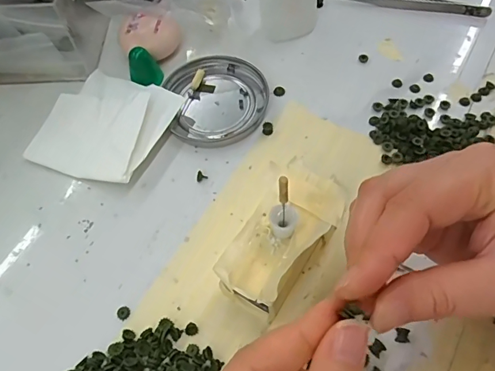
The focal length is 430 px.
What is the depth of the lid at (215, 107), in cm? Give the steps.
Opposite edges: (162, 86), (268, 86)
Physical size ≈ 7.8 cm
Size in pixels = 268 - 162 = 106 px
Distance from the camera = focal length × physical size / size in pixels = 430 × 7.8 / 106 = 31.6 cm
